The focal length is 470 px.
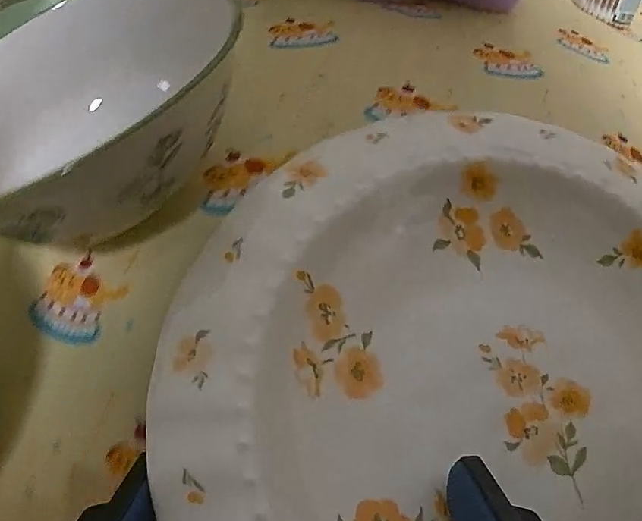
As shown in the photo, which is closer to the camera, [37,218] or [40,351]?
[37,218]

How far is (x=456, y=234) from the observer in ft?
0.479

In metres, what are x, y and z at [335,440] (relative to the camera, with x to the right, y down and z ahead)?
(0.004, 0.047, 0.116)

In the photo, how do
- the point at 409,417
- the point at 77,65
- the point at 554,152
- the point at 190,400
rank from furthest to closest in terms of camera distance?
1. the point at 77,65
2. the point at 554,152
3. the point at 409,417
4. the point at 190,400

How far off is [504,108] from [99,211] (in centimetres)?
18.4

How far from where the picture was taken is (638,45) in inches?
10.54

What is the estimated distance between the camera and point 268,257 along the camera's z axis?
0.123 metres

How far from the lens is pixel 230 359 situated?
108 millimetres

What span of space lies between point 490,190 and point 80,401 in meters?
0.151

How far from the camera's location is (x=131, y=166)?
0.114 m

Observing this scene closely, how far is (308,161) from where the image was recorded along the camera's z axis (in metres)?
0.142

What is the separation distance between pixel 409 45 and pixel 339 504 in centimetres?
22.9

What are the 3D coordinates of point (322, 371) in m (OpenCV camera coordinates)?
(0.000, 0.030, 0.124)

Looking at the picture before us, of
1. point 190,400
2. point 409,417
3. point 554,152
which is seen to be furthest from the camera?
point 554,152

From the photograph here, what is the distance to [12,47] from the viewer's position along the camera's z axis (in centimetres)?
15.1

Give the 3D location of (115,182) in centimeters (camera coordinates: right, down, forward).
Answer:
(-5.4, -2.2, 11.5)

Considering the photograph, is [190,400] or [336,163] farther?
[336,163]

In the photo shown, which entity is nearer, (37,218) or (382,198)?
(37,218)

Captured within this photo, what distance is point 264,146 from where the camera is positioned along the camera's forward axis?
0.193 metres

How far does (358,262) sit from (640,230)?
9.9cm

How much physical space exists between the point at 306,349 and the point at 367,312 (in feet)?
0.076

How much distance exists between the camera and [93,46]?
164mm

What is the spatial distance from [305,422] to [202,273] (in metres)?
0.048
